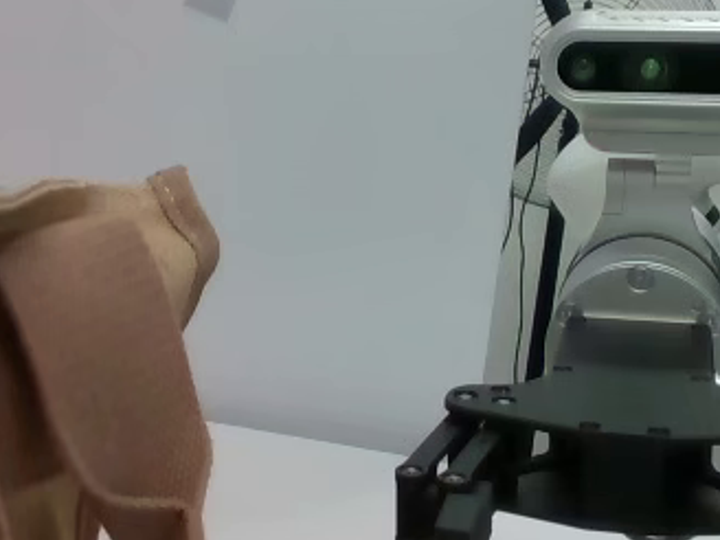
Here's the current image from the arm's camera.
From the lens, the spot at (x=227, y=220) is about 841 millimetres away.
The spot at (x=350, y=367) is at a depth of 850 millimetres.
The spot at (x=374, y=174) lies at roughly 826 millimetres from the camera.
